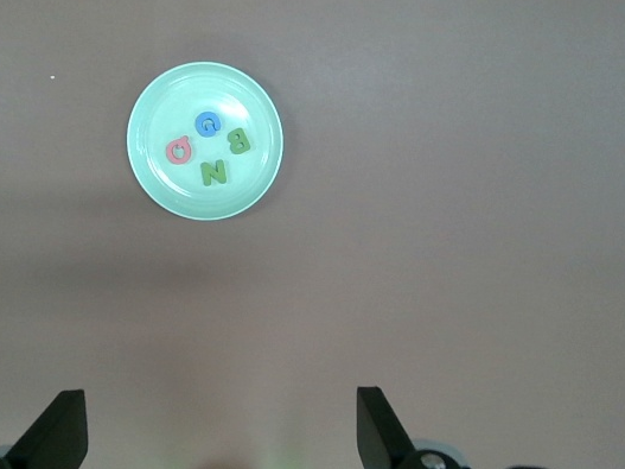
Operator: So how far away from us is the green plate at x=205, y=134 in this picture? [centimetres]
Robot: 59.8
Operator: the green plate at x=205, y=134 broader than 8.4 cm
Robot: yes
